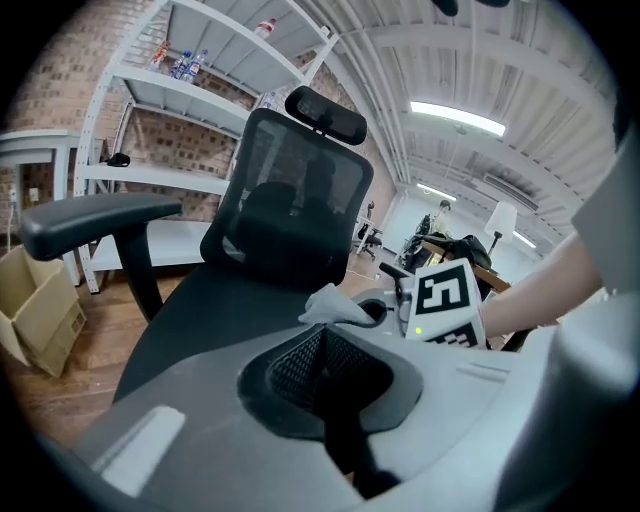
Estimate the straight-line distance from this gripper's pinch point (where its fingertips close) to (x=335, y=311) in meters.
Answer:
0.085

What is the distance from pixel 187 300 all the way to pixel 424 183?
5558mm

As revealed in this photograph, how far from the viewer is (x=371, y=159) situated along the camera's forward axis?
2.811m

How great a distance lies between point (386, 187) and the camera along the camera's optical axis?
4.164m

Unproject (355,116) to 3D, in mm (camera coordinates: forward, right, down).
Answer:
(521, 152, -594)

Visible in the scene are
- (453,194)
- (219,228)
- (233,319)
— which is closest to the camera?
(233,319)

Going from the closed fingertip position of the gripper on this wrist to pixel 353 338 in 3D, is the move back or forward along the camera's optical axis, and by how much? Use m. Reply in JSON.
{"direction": "back", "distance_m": 0.025}

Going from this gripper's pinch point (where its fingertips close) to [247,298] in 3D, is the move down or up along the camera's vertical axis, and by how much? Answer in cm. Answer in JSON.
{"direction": "down", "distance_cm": 5.5}

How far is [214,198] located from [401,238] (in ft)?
15.885

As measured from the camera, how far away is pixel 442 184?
344.2 cm

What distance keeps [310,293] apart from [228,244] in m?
0.291

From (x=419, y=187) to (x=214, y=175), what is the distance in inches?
202.40

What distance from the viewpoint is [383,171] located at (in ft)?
11.479

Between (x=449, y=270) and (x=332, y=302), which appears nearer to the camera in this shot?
(x=449, y=270)

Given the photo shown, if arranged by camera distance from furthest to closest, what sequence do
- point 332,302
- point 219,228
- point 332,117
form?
1. point 332,117
2. point 219,228
3. point 332,302

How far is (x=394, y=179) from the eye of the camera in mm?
4270

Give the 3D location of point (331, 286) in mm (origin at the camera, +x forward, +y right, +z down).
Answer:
(198, 15, 46)

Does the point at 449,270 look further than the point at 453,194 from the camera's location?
No

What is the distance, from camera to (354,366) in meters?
0.074

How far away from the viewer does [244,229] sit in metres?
0.399

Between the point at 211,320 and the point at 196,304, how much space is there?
0.155 ft

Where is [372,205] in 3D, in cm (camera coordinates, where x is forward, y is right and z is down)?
(330.7, 119.6, -107.9)

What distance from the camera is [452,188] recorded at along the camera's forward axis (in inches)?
129.90

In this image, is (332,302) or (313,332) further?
(332,302)

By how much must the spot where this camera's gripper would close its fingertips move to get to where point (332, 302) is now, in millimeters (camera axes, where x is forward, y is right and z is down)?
(81, 7, 12)

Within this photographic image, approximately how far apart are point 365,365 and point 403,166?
15.418 feet

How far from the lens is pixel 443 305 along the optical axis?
4.23 inches
